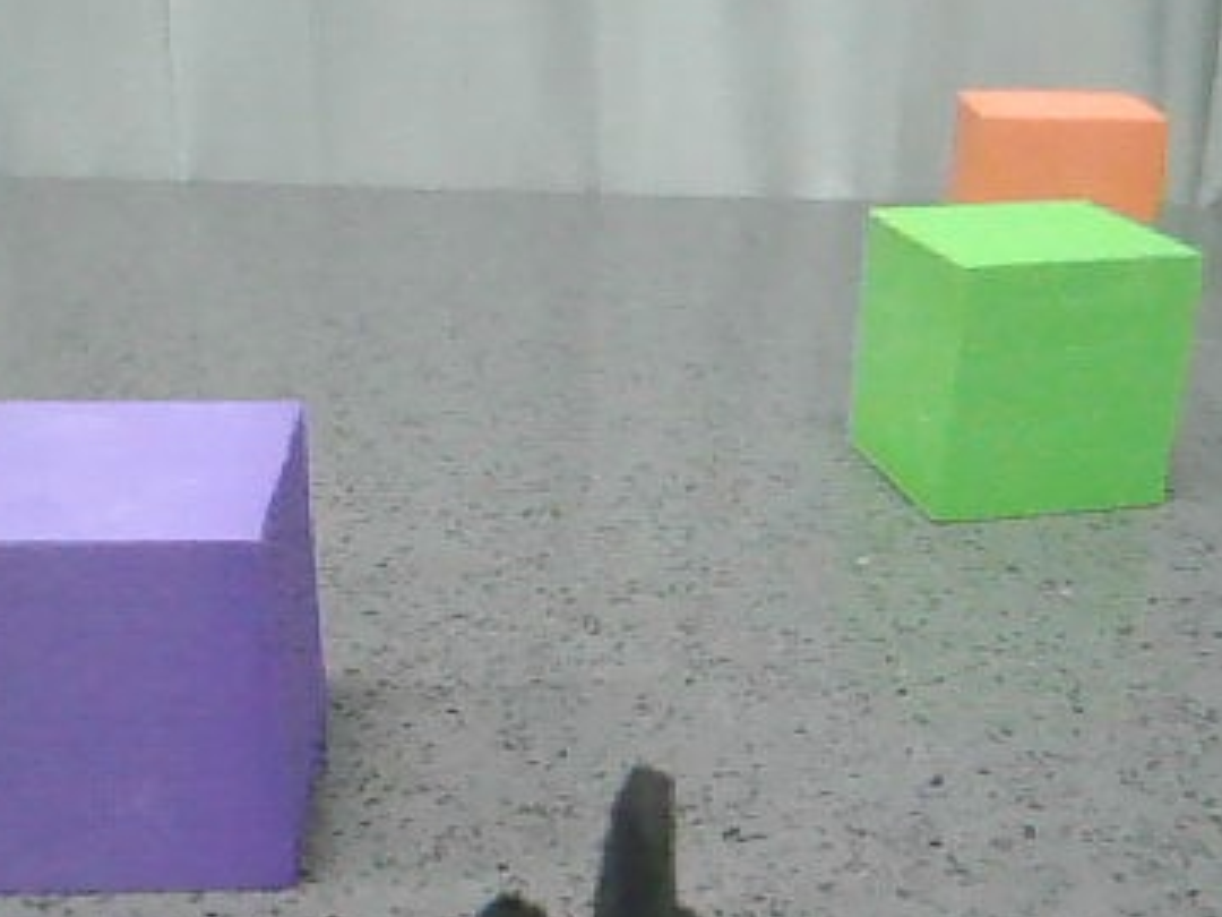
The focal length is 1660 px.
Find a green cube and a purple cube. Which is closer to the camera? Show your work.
Green cube: pixel (1023, 354), depth ~ 38.4 cm
Purple cube: pixel (79, 582), depth ~ 23.5 cm
Comparison: 23.5 < 38.4
Answer: purple cube
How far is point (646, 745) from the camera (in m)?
0.301
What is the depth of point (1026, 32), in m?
0.700
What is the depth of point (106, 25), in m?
0.714
